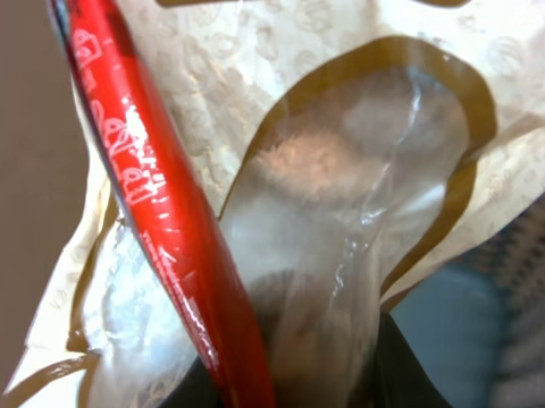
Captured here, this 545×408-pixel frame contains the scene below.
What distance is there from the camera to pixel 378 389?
6.0 centimetres

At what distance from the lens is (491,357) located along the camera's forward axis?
1.223 feet

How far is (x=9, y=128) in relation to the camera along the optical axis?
0.288 metres

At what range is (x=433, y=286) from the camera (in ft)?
1.441

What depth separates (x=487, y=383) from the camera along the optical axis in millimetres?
360
